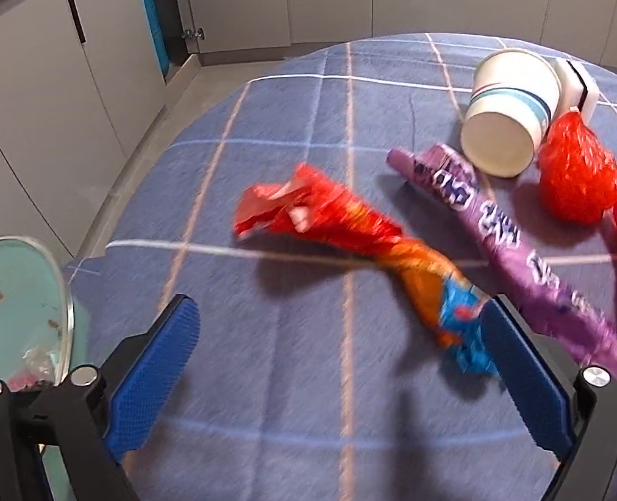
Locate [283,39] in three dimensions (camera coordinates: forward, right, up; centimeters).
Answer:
(154.1, -13.0, 96.2)

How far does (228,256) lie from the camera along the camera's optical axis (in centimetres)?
19.6

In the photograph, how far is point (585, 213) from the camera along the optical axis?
0.174m

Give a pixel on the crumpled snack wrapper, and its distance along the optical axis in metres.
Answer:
(370, 247), 0.183 metres

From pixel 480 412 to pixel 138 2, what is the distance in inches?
54.87

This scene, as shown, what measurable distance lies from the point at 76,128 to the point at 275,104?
0.843 m

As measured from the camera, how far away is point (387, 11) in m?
1.388

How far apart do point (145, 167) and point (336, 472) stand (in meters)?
1.266

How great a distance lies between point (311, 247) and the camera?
0.659 feet

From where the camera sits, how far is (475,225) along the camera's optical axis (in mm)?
170

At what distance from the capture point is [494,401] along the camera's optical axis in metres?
0.143

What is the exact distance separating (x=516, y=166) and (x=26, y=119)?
922 mm

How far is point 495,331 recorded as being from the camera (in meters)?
0.101

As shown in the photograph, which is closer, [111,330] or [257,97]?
[111,330]

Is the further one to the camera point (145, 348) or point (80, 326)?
point (80, 326)

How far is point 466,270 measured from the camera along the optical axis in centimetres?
18.7

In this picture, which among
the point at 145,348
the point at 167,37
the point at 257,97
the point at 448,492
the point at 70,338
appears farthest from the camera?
the point at 167,37

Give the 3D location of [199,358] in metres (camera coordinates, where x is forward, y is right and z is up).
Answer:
(0.161, -0.049, -0.049)
